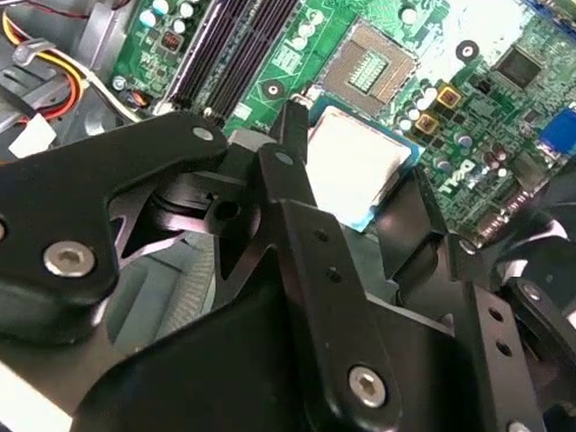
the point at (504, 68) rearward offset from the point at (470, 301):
5.7 inches
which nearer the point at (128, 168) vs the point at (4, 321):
The point at (4, 321)
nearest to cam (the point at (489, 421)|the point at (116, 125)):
The point at (489, 421)
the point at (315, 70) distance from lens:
9.8 inches
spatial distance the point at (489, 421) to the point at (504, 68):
8.6 inches
